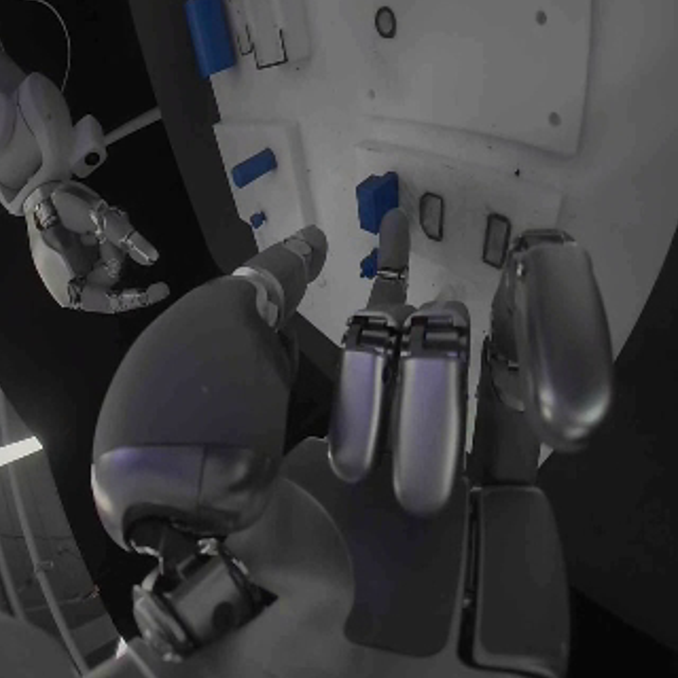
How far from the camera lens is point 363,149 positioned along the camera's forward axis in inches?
5.91

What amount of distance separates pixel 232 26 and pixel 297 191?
0.442ft

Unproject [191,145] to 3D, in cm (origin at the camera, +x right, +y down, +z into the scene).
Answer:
(-24.7, -25.3, 38.7)

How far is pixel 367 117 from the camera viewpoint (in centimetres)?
14.5

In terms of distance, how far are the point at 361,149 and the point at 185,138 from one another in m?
0.42

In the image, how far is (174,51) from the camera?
0.899ft

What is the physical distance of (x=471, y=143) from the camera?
113 mm

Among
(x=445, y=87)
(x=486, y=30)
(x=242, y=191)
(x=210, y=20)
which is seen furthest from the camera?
(x=242, y=191)

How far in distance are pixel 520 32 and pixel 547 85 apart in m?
0.02

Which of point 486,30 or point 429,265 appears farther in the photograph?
point 429,265

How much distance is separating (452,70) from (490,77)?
17 mm

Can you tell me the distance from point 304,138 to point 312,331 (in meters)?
0.23

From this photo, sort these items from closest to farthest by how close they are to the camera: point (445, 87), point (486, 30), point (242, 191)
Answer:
point (486, 30), point (445, 87), point (242, 191)

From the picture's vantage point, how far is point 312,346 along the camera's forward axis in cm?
41.9

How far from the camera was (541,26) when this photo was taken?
5.9 cm

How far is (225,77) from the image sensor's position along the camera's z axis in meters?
0.22

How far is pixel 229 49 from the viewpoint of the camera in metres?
0.18

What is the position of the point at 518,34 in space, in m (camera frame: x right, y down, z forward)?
(0.069, -0.084, 0.067)

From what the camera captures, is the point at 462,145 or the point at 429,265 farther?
the point at 429,265

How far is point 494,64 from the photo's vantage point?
3.12 inches

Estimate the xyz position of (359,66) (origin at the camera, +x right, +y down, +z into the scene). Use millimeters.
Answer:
(12, -113, 120)

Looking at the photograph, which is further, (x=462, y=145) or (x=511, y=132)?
(x=462, y=145)
